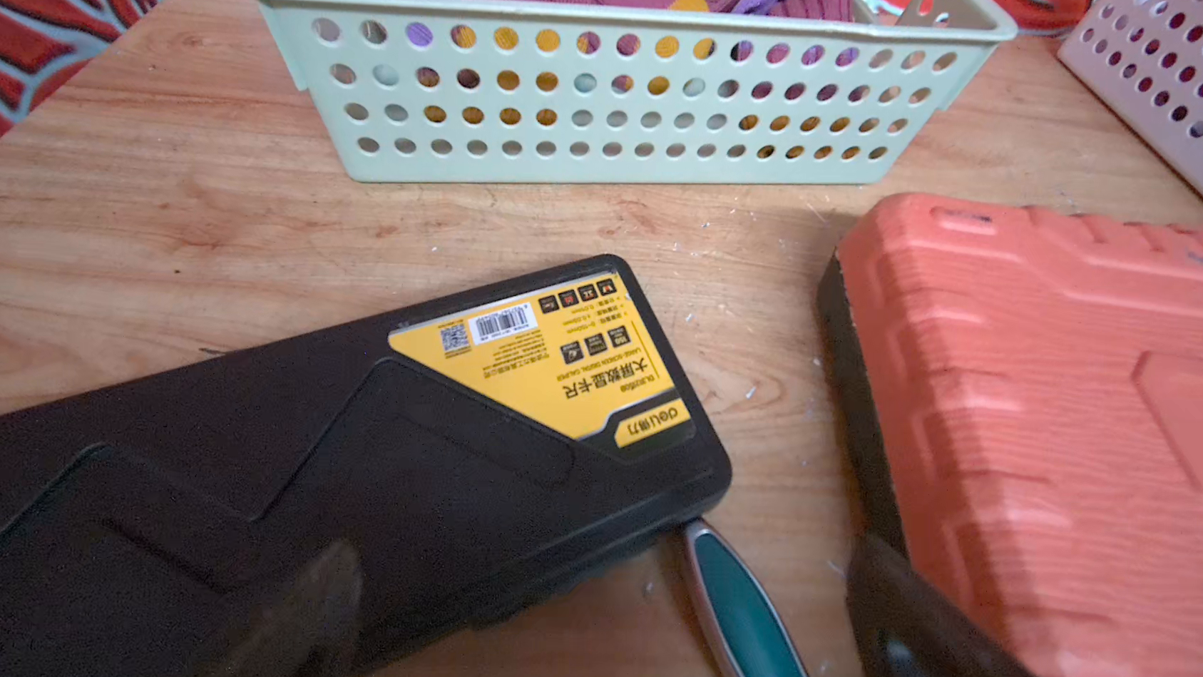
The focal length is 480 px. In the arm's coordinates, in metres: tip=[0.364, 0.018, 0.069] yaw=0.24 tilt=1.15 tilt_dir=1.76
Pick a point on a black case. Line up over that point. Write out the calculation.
Black case: at (100, 512)
Going straight down, the gripper lands at: (581, 603)
Error right in the picture ≈ -0.120 m
Error up in the picture ≈ 0.013 m
Picture right, in the arm's axes = (cos(yaw), sin(yaw)) = (cos(0.24), sin(0.24)) = (0.971, 0.238)
Picture up, in the arm's axes = (-sin(yaw), cos(yaw)) = (-0.238, 0.971)
Move = error right · picture right + error up · picture up = -0.120 · (0.971, 0.238) + 0.013 · (-0.238, 0.971) = (-0.120, -0.016) m
Goal = tip + move = (0.364, 0.018) + (-0.120, -0.016) = (0.244, 0.002) m
Length of the move = √((-0.120)² + (-0.016)²) = 0.121 m
Lined up before the move (within 0.02 m)? 0.121 ≥ 0.02, so no
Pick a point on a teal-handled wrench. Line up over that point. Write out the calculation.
Teal-handled wrench: at (736, 613)
Going straight down, the gripper lands at: (581, 603)
Error right in the picture ≈ 0.040 m
Error up in the picture ≈ -0.004 m
Picture right, in the arm's axes = (cos(yaw), sin(yaw)) = (cos(0.24), sin(0.24)) = (0.971, 0.238)
Picture up, in the arm's axes = (-sin(yaw), cos(yaw)) = (-0.238, 0.971)
Move = error right · picture right + error up · picture up = 0.040 · (0.971, 0.238) + (-0.004) · (-0.238, 0.971) = (0.040, 0.006) m
Goal = tip + move = (0.364, 0.018) + (0.040, 0.006) = (0.404, 0.024) m
Length of the move = √(0.040² + 0.006²) = 0.040 m
Lined up before the move (within 0.02 m)? 0.040 ≥ 0.02, so no
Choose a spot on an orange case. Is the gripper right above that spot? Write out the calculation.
Orange case: at (1070, 346)
Going straight down, the gripper lands at: (581, 603)
Error right in the picture ≈ 0.135 m
Error up in the picture ≈ 0.054 m
Picture right, in the arm's axes = (cos(yaw), sin(yaw)) = (cos(0.24), sin(0.24)) = (0.971, 0.238)
Picture up, in the arm's axes = (-sin(yaw), cos(yaw)) = (-0.238, 0.971)
Move = error right · picture right + error up · picture up = 0.135 · (0.971, 0.238) + 0.054 · (-0.238, 0.971) = (0.118, 0.085) m
Goal = tip + move = (0.364, 0.018) + (0.118, 0.085) = (0.482, 0.103) m
Length of the move = √(0.118² + 0.085²) = 0.145 m
Lined up (within 0.02 m)? 0.145 ≥ 0.02, so no
